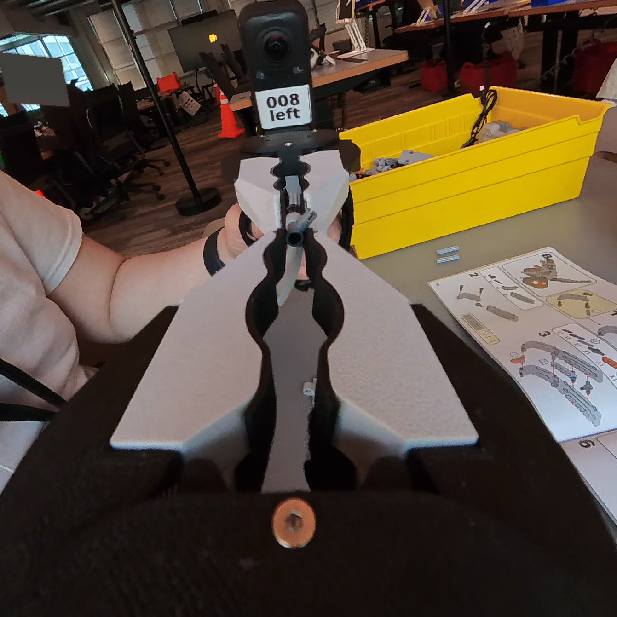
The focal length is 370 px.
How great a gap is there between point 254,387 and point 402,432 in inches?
1.14

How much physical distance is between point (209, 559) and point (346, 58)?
84.67 inches

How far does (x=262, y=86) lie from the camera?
24.2 cm

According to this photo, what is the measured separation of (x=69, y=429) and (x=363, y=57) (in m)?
1.928

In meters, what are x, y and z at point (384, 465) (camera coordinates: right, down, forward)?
(0.012, 0.025, 0.064)

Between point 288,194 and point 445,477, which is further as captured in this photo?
point 288,194

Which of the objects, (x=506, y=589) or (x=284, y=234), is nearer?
(x=506, y=589)

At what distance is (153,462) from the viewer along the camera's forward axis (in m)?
0.065

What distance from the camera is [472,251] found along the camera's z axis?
0.396m

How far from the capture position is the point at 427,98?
152.72 inches

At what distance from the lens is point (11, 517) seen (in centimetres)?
5.8

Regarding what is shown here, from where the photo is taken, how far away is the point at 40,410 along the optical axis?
294 millimetres

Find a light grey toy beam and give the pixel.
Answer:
(289, 273)

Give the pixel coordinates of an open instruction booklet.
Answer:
[605,349]

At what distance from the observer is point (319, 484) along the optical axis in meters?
0.250

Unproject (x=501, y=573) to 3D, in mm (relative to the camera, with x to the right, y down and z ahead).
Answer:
(24, 32, 50)

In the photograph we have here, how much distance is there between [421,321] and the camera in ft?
0.300

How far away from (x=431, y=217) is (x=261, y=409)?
0.387 meters
